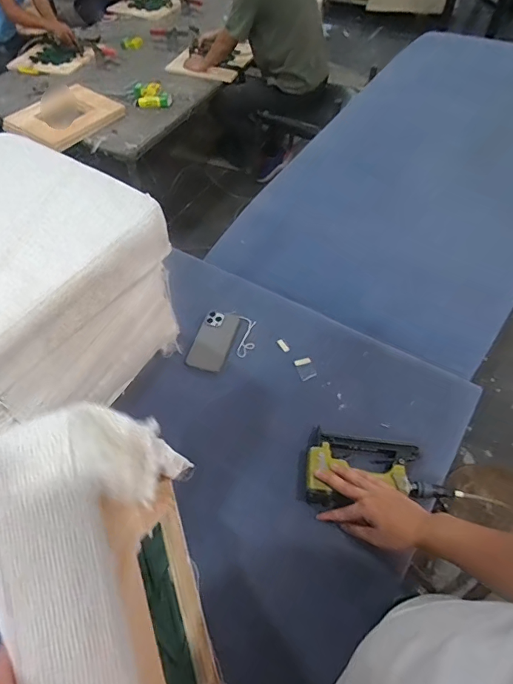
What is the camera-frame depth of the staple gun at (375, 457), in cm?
79.4
